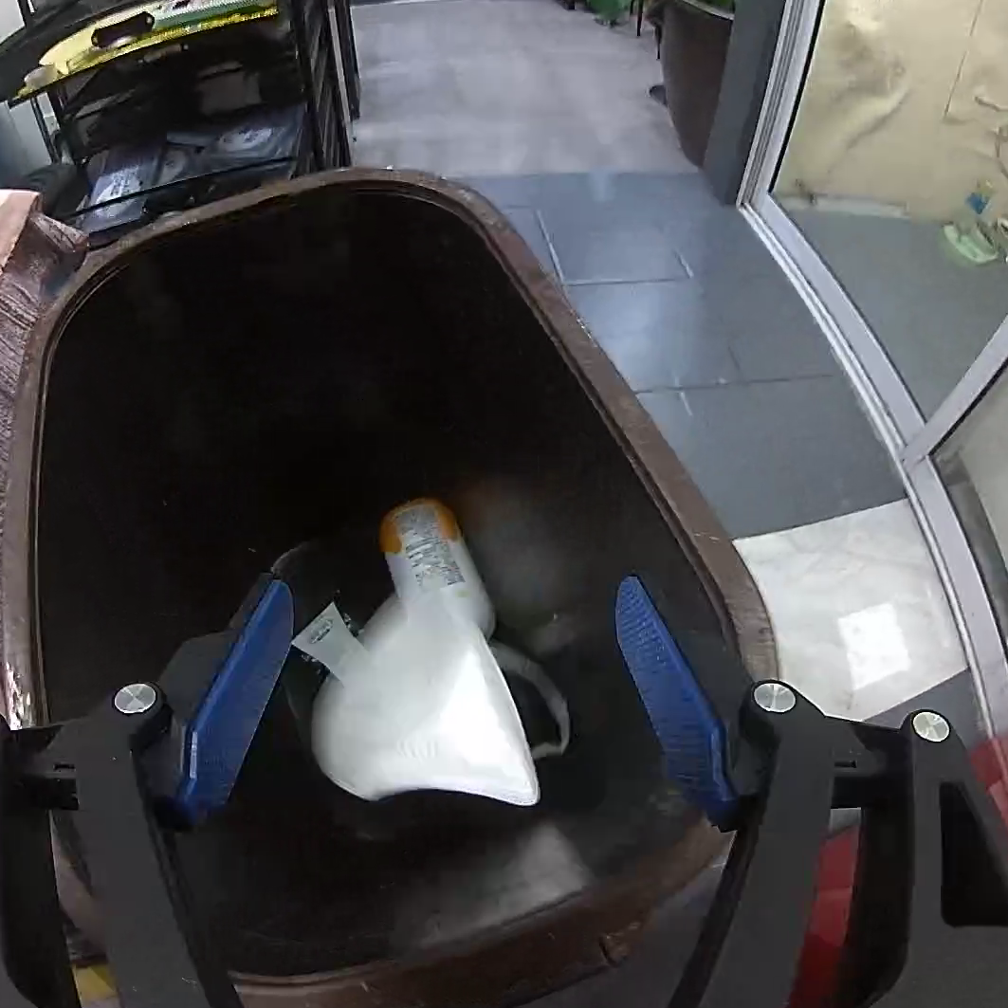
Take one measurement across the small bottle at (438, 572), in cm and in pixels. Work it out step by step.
Physical size: about 5.8 cm
Opposite edges: (396, 591), (471, 559)
Size in pixels = sqrt((471 - 396)^2 + (591 - 559)^2) = 82 px
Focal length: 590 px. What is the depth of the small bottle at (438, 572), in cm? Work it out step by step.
Distance = focal length * physical size / size in pixels = 590 * 5.8 / 82 = 41.7 cm
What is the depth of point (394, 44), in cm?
254.4
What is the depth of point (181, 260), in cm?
24.2
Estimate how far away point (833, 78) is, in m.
0.956
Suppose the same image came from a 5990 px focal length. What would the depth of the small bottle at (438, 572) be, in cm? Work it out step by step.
Distance = focal length * physical size / size in pixels = 5990 * 5.8 / 82 = 423.7 cm
